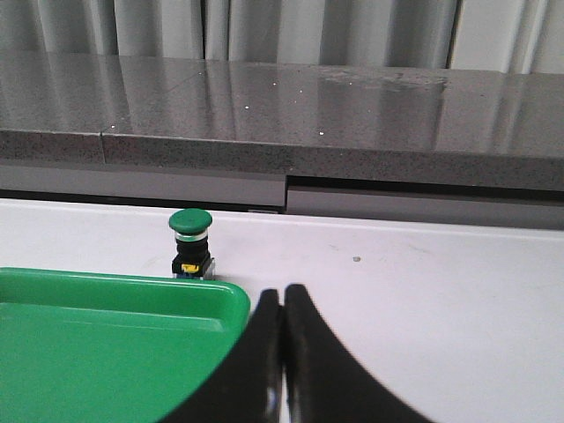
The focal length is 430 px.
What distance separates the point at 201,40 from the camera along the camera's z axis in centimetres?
105.5

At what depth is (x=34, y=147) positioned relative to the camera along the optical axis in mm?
536

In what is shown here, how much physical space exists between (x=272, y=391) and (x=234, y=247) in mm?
420

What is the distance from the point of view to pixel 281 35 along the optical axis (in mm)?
1020

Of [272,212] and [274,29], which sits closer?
[272,212]

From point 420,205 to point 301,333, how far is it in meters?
0.488

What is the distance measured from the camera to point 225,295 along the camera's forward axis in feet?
1.225

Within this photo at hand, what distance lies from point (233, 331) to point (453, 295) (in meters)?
0.216

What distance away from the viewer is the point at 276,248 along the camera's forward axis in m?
0.484

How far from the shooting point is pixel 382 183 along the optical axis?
53.8 centimetres

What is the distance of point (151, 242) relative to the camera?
489mm

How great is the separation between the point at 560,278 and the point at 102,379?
0.442 meters

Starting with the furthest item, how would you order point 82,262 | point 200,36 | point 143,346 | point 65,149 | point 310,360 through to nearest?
point 200,36 → point 65,149 → point 82,262 → point 143,346 → point 310,360

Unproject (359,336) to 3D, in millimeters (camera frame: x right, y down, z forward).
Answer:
(68, 114, 367)

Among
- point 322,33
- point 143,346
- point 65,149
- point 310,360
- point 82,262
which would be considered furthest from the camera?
point 322,33

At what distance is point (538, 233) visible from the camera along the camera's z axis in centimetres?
53.0

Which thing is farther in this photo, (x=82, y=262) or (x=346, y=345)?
(x=82, y=262)

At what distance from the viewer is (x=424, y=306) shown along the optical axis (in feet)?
1.327

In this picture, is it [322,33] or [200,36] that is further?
[200,36]

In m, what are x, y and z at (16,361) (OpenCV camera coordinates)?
(-0.198, 0.121, 0.329)

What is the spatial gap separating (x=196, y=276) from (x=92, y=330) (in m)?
0.093

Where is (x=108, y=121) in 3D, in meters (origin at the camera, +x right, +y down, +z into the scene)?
(-0.224, -0.105, 0.573)

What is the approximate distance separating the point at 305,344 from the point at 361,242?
16.80 inches
